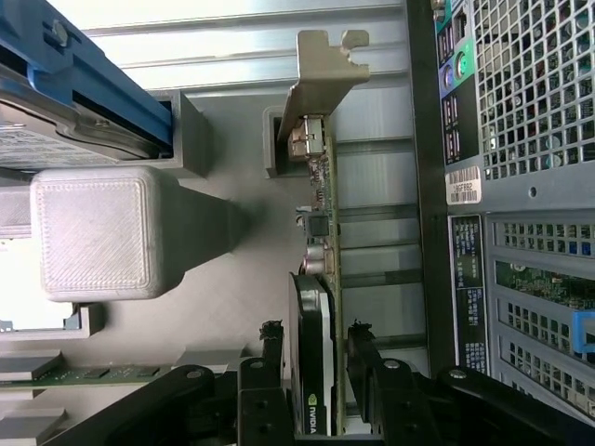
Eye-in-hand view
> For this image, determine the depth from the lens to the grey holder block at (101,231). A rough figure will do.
3 in
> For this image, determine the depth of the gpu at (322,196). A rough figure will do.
6 in
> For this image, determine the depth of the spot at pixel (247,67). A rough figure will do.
9 in
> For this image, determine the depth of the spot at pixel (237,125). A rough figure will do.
9 in
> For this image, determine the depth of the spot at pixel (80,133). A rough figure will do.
5 in
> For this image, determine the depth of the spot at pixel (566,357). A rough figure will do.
5 in
